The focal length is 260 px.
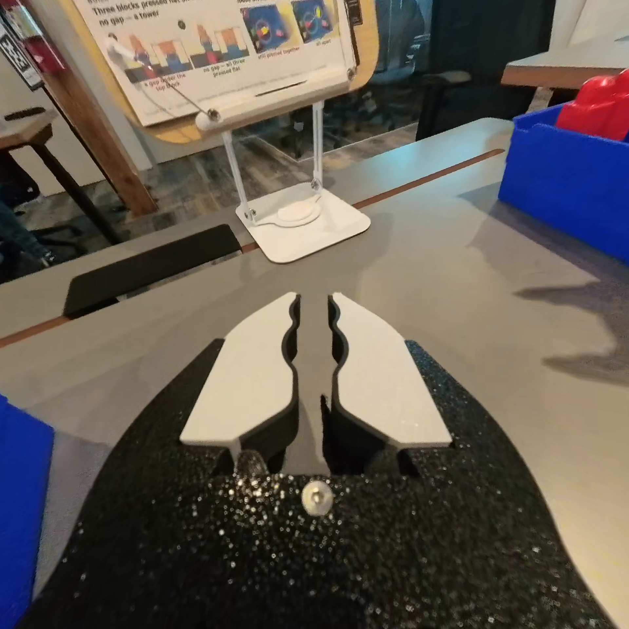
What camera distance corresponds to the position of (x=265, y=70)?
0.981 feet

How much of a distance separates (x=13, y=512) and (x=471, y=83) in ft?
5.38

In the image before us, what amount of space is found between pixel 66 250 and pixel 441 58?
8.210 ft

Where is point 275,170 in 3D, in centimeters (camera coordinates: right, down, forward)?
(-36.5, -134.5, 246.0)

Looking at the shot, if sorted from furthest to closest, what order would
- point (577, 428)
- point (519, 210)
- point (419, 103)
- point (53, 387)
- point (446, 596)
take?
point (419, 103) → point (519, 210) → point (53, 387) → point (577, 428) → point (446, 596)

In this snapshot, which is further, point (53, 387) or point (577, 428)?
point (53, 387)

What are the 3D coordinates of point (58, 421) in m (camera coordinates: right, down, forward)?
(-0.242, 0.101, 0.249)

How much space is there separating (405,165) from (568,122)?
0.27 meters

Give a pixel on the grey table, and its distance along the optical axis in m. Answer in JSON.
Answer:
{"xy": [425, 272], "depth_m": 0.317}

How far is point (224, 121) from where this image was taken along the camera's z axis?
28.9cm

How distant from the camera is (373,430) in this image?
0.07m

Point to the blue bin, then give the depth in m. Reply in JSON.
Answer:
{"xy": [561, 190], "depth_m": 0.310}

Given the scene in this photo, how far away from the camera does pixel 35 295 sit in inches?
15.63

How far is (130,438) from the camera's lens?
63mm

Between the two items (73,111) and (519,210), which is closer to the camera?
(519,210)

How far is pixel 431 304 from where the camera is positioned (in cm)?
28.2

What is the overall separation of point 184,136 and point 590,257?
0.47 m

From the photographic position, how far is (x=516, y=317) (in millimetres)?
257

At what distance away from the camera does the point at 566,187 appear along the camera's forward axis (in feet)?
1.00
